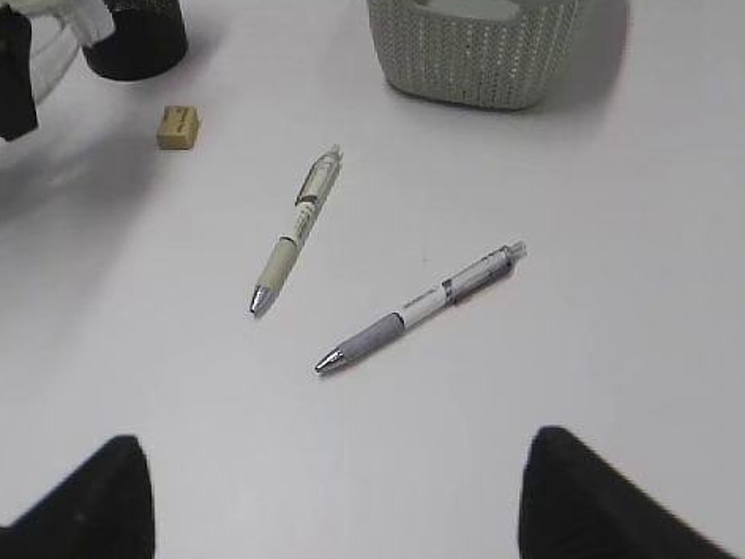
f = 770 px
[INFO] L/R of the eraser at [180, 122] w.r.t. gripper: left
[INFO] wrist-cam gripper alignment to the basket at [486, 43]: 0.098 m right, 0.035 m up
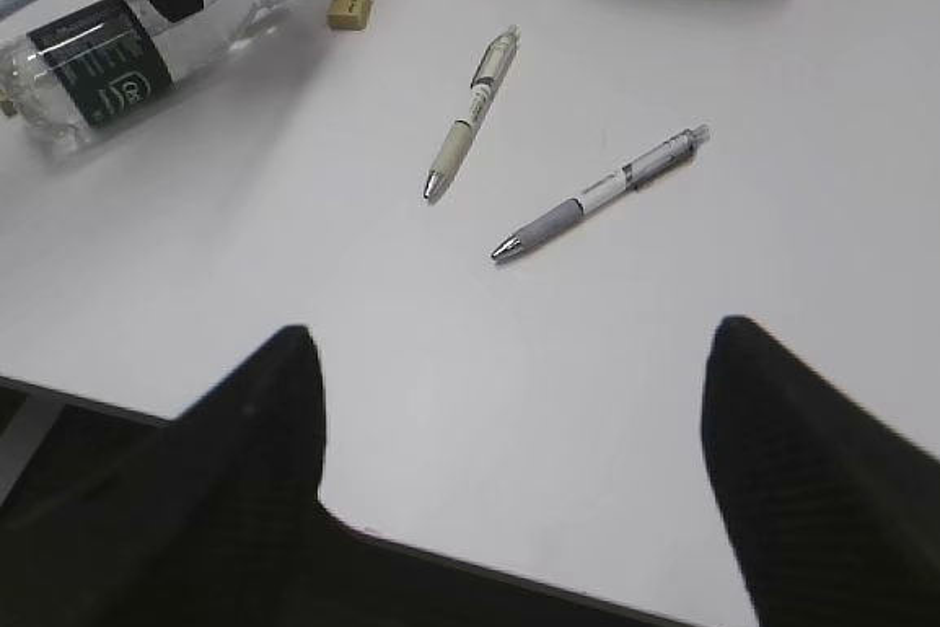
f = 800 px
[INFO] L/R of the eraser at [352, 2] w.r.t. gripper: left
